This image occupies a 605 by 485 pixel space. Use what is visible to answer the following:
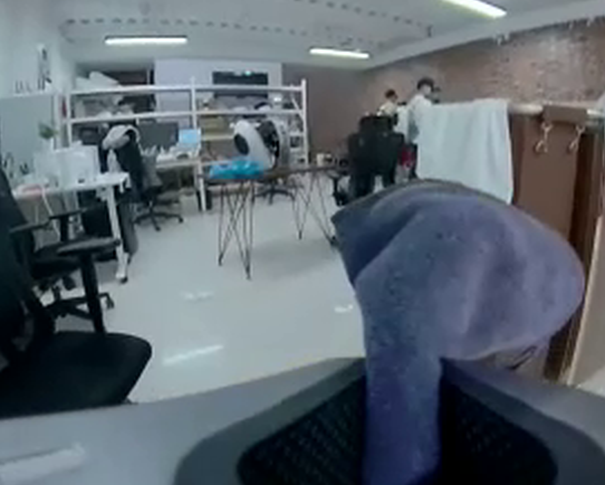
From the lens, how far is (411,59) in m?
5.20

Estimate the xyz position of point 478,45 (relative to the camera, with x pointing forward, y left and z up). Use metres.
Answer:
(4.008, -2.515, 2.971)

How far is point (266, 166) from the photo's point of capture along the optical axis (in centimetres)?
255.7

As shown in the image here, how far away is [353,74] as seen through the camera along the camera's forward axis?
512.2cm

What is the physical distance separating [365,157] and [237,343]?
5.484 feet

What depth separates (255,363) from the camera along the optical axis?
1.67m

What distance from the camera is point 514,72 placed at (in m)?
3.55

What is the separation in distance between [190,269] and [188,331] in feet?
3.07

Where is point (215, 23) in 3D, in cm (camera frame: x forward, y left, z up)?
(476.4, 154.7, 331.4)

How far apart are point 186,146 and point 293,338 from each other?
3877 millimetres

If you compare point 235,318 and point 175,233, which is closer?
point 235,318

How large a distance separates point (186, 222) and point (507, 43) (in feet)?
16.07

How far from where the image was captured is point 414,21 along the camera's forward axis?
419.6cm

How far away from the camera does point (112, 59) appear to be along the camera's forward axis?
487.1 centimetres

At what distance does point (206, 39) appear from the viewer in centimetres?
488.1

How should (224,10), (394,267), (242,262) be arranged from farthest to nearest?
1. (224,10)
2. (242,262)
3. (394,267)

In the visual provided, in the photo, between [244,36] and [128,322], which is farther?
[244,36]

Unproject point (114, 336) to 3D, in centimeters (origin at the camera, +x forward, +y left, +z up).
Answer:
(102.4, 57.3, -28.6)

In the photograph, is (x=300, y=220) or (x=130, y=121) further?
(x=130, y=121)

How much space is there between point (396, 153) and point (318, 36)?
3574 mm

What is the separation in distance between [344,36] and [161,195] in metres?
3.62

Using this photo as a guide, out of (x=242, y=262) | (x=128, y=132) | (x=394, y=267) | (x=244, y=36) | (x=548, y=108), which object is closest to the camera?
(x=394, y=267)

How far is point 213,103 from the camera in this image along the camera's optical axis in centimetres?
521.2
